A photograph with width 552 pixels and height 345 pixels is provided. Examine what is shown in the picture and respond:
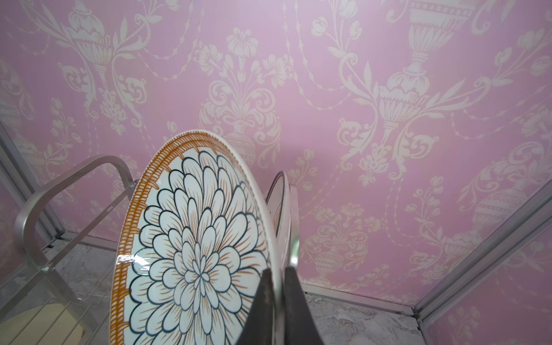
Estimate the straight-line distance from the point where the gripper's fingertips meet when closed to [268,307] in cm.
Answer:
2.6

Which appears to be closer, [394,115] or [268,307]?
[268,307]

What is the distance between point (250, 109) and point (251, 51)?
93 millimetres

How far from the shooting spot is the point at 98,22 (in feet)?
1.100

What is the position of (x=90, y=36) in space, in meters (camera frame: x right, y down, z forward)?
(-0.337, -0.222, 0.348)

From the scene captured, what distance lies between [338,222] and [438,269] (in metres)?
0.310

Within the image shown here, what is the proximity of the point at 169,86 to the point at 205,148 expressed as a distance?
0.965 feet

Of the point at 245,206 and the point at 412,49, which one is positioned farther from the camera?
the point at 412,49

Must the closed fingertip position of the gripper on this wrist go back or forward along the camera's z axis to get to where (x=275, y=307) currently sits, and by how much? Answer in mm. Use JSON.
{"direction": "back", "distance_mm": 24}

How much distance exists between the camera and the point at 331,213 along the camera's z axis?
18.63 inches

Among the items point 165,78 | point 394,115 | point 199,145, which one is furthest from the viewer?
point 165,78

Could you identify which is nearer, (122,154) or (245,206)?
(245,206)

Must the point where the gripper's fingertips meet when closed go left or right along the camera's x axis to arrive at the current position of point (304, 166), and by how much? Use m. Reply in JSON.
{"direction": "right", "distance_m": 0.059}

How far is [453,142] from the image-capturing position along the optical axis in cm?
35.1

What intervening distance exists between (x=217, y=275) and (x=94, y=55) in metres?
0.459

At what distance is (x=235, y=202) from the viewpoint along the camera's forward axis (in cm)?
14.5

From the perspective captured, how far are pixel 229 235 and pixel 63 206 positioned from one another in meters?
0.783

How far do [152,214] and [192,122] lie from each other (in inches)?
9.95

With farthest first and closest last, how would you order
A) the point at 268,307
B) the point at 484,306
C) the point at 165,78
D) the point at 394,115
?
the point at 484,306, the point at 165,78, the point at 394,115, the point at 268,307

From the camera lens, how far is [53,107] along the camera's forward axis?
17.02 inches

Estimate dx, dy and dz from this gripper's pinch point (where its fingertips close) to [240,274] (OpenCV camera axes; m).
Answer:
(-0.025, 0.018, 0.040)

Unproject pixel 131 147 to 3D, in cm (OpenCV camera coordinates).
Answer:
(-34.4, -4.7, 45.7)

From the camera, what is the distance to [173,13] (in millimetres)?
314

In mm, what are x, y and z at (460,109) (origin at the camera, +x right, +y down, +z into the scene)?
(305, -92, 323)

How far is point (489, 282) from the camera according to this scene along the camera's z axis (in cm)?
45.6

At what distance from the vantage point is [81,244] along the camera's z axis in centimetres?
61.4

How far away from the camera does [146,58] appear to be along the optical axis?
13.94 inches
